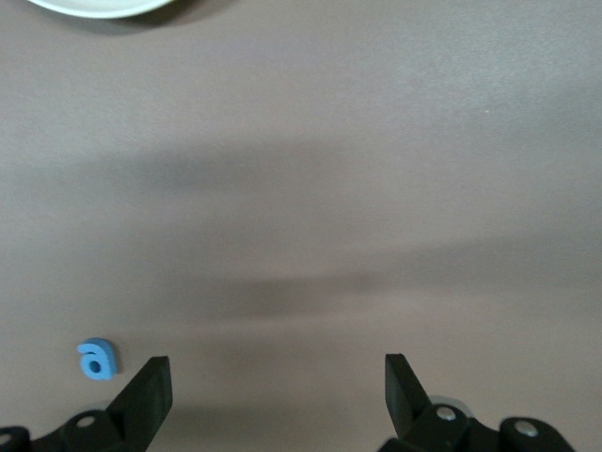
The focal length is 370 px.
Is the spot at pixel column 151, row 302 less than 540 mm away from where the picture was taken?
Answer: Yes
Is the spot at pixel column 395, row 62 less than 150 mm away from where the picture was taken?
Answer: No
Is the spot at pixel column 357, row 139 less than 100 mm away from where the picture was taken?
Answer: No
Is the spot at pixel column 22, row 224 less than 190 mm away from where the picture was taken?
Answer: No
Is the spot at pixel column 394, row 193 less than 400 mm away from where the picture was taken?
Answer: Yes
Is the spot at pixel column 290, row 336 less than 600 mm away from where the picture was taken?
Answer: Yes
